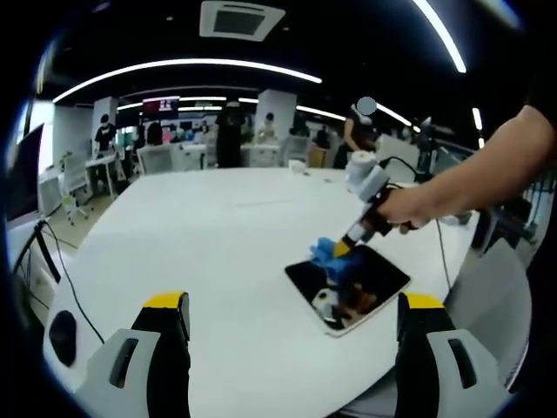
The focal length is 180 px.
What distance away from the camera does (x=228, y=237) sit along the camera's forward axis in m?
0.42

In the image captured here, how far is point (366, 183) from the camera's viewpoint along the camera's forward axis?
0.28 m

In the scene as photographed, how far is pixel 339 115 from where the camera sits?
16.268 ft

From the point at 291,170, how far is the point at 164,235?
90.3 cm

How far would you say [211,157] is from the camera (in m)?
2.62

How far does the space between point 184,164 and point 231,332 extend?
9.474ft

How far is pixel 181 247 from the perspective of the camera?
352 mm

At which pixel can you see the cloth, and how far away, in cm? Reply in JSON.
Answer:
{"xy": [326, 252], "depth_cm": 35.8}

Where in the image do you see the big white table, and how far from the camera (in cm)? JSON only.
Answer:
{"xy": [200, 252], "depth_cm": 34.9}

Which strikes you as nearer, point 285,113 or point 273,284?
point 273,284

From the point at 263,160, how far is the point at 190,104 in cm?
337.8

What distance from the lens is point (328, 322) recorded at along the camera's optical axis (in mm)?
228

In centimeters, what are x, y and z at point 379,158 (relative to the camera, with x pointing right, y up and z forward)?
(67.4, 39.7, 120.6)

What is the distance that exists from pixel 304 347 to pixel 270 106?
5.52 m

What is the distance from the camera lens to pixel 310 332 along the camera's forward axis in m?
0.22

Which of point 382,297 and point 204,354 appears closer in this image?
point 204,354

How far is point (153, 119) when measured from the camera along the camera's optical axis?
6.566ft

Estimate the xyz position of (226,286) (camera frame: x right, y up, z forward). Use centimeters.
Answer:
(-10.2, -12.3, 28.1)

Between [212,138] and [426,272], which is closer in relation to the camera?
[426,272]
